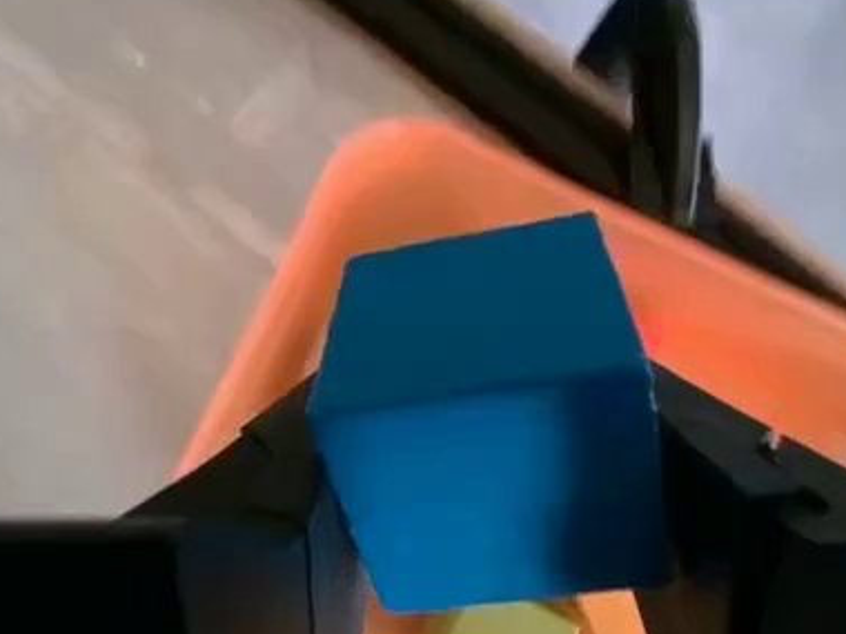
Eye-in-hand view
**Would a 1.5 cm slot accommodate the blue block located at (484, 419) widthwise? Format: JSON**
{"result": false}

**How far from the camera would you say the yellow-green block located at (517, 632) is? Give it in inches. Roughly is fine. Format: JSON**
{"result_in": 7}

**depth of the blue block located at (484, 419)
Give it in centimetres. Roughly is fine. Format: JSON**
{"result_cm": 7}

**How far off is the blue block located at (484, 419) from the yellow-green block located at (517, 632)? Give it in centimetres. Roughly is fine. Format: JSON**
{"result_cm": 14}

